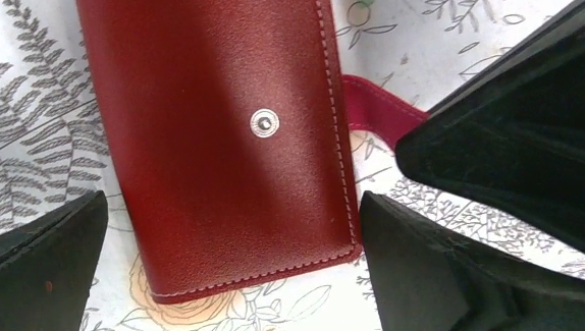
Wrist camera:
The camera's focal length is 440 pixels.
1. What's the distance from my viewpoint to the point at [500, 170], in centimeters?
About 11.2 centimeters from the camera.
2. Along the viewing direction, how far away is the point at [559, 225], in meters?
Estimated at 0.106 meters.
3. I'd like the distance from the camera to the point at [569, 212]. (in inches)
Maybe 4.2 inches.
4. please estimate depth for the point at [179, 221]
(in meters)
About 0.136 meters.
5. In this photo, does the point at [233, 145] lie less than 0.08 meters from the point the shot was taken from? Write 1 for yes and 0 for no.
0
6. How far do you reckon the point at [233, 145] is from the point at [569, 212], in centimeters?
Estimated: 8.6 centimeters.
